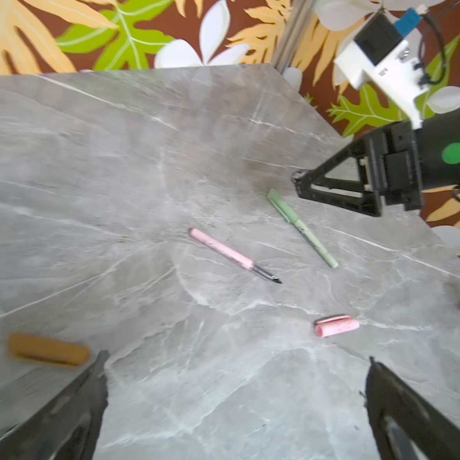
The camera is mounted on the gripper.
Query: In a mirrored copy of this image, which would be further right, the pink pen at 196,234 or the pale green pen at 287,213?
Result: the pink pen
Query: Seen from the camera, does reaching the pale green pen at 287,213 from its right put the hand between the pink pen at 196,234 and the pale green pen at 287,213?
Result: no
